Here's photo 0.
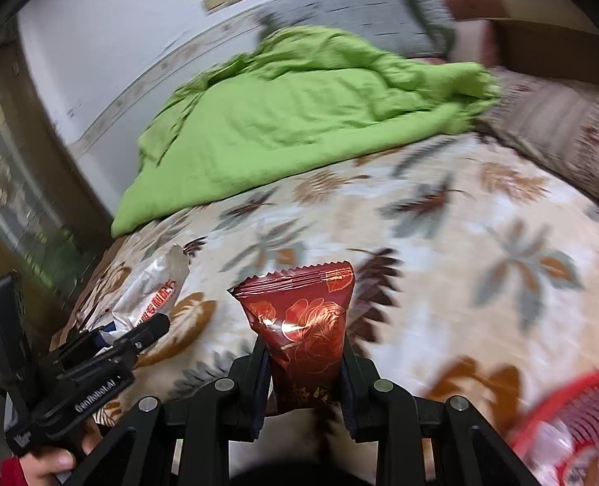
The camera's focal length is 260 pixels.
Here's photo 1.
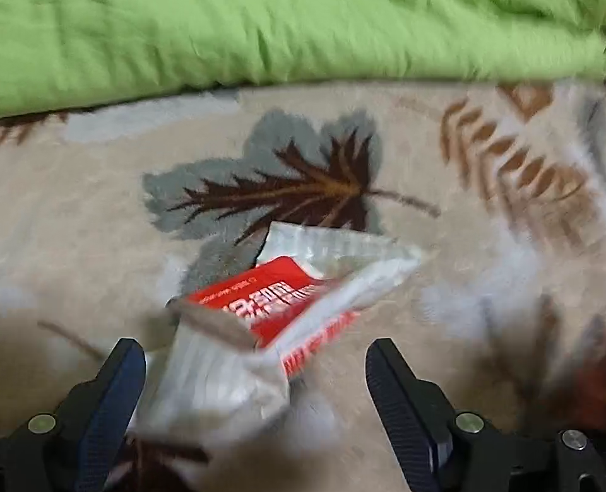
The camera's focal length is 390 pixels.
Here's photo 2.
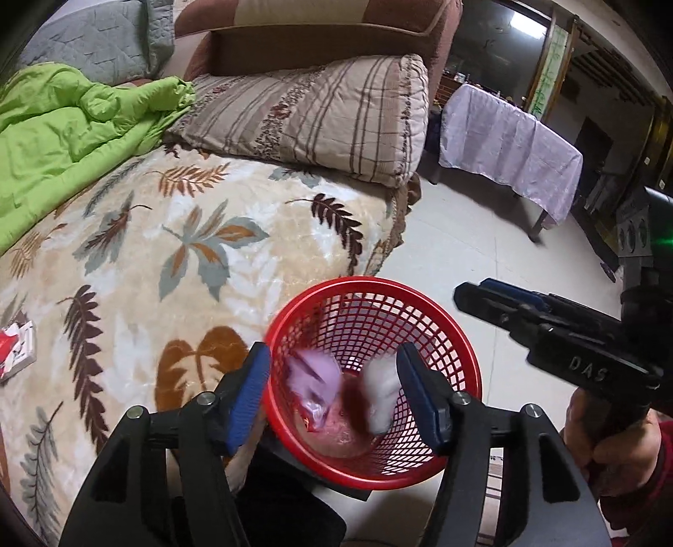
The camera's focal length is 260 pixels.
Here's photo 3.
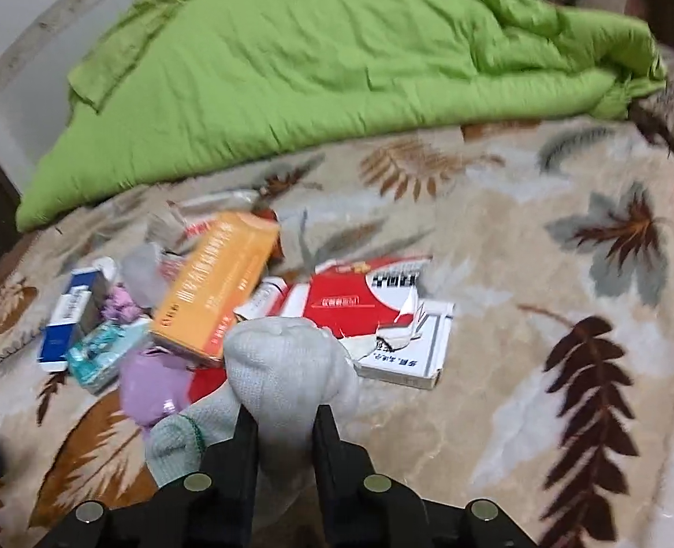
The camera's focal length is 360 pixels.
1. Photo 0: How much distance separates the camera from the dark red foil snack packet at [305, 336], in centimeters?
8.4
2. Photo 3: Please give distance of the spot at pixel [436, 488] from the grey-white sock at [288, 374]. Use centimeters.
8.8
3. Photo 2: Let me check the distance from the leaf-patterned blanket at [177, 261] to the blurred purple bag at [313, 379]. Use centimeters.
20.2
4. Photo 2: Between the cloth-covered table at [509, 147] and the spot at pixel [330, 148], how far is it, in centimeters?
188.2
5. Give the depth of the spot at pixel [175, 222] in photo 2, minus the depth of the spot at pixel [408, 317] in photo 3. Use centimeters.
12.3
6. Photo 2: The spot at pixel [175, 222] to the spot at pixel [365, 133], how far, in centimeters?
32.3
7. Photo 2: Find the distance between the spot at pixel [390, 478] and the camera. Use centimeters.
14.2
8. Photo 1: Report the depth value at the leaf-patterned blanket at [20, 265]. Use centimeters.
14.6
